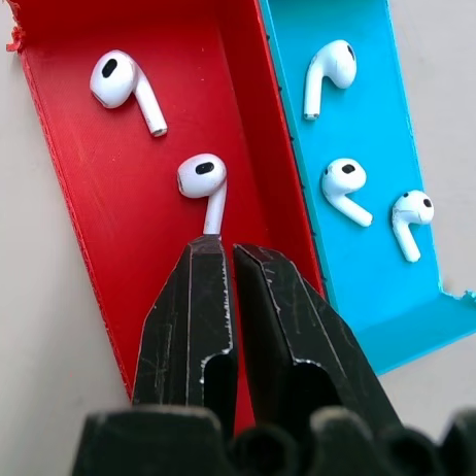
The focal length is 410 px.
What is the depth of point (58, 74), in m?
0.137
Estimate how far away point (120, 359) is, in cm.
14.9
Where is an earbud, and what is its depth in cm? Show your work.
Position in the image: (117, 78)
Endpoints: (99, 60), (162, 134)
Apparent size = sqrt((162 - 99)^2 + (134 - 60)^2) = 97 px
True size ≈ 3.1 cm
Distance from the camera = focal length * true size / apparent size = 410 * 3.1 / 97 = 13.1 cm
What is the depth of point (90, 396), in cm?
14.9
